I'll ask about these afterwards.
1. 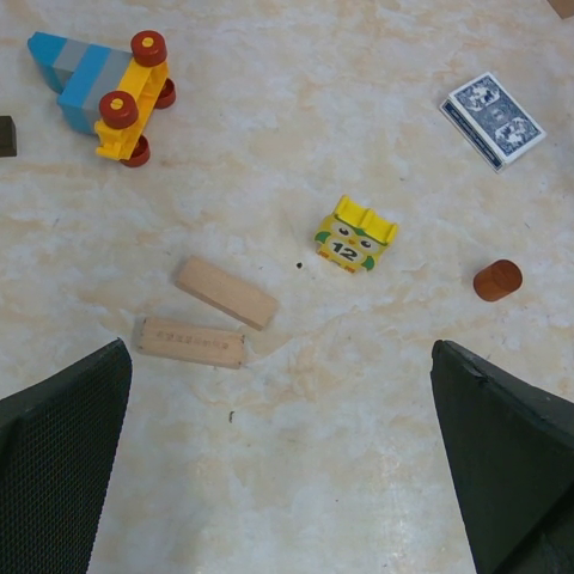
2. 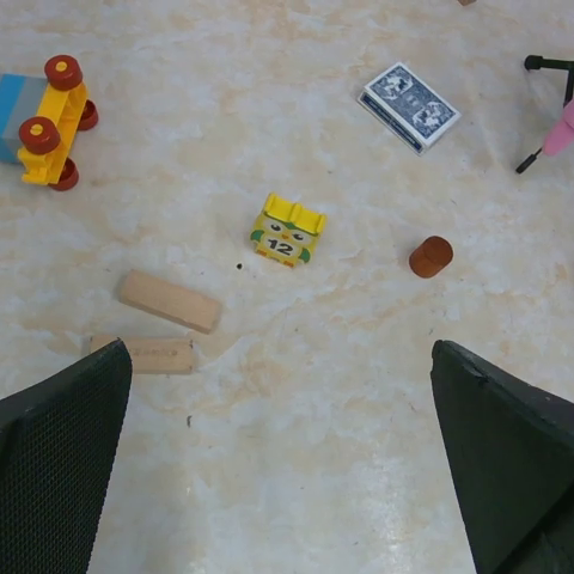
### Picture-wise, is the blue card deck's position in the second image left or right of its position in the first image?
Left.

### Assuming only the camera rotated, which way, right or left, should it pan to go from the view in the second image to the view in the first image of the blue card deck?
Left.

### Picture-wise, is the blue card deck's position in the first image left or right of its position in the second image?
Right.

